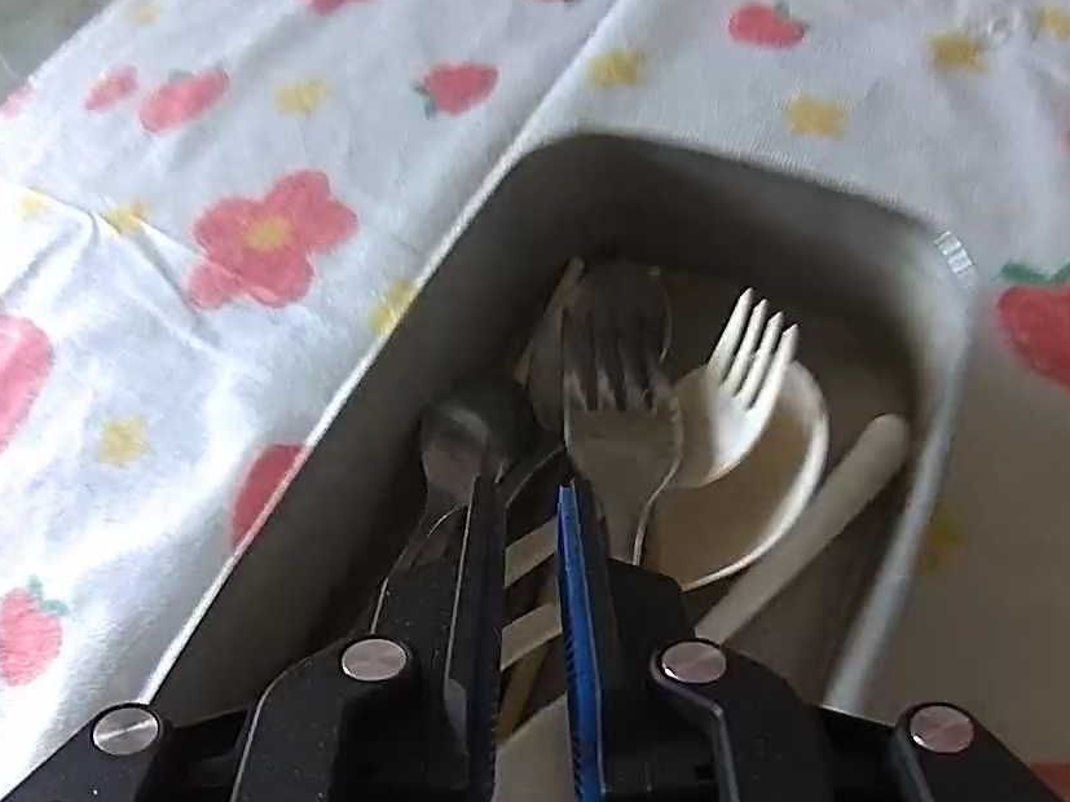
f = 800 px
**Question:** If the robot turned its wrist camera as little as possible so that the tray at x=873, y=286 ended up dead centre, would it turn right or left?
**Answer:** right

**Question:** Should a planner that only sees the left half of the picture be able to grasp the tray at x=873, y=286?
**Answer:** no

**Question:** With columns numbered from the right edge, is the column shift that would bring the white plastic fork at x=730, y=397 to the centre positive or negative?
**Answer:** positive

